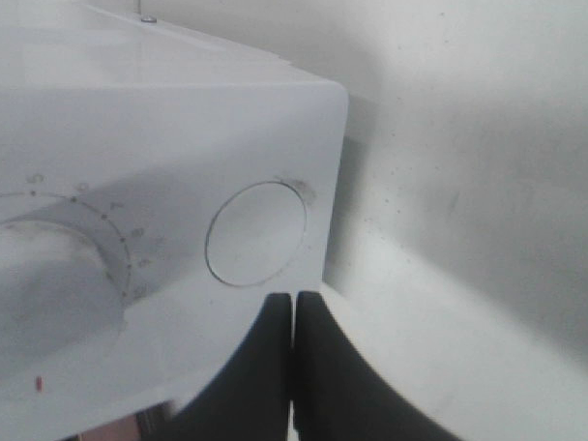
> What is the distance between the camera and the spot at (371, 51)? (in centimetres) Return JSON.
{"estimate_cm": 15.7}
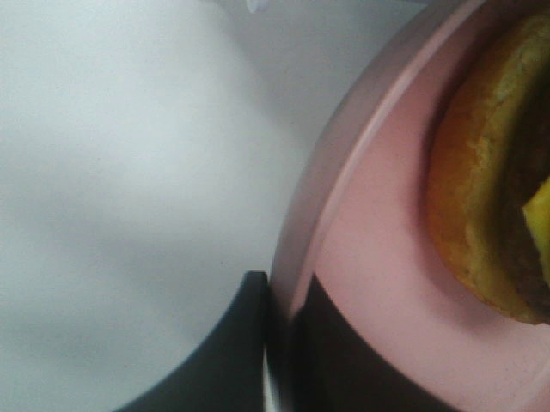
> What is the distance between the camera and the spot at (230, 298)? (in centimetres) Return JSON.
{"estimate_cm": 26.6}
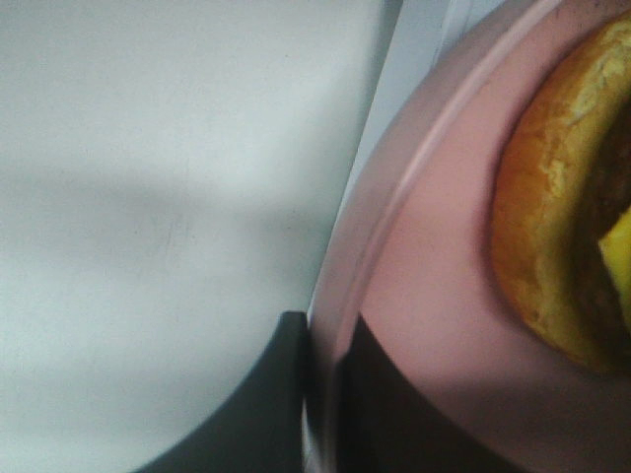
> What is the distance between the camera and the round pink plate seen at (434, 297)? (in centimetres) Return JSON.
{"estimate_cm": 11.9}
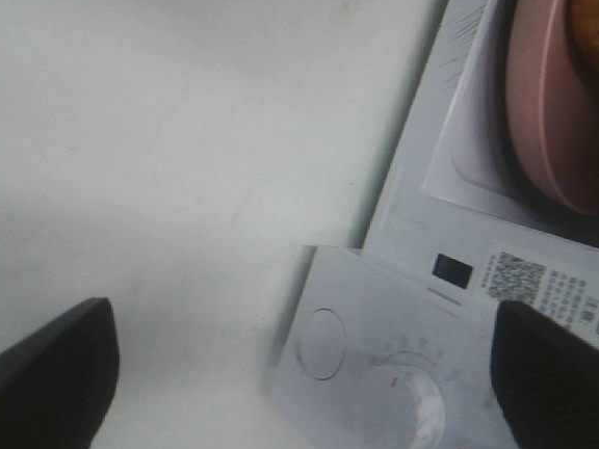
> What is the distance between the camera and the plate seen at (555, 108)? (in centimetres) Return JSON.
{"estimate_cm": 31.7}
